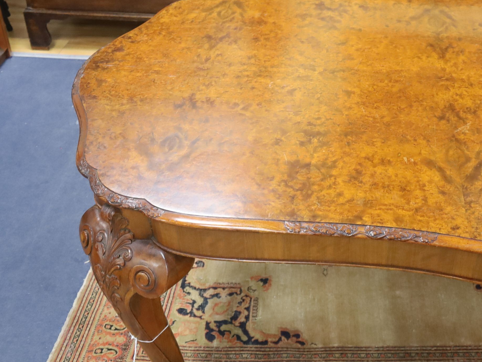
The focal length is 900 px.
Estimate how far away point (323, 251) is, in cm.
157.0
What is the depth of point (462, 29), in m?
2.047
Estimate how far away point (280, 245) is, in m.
1.568
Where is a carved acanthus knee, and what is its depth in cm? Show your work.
Position in the image: (126, 257)
Edges: (80, 220), (166, 290)
Span in pixels = sqrt((166 - 80)^2 + (290 - 220)^2) = 111 px
Actual span ≈ 19.8 cm
Distance from the camera = focal length * actual span / span in pixels = 900 * 19.8 / 111 = 160.5 cm
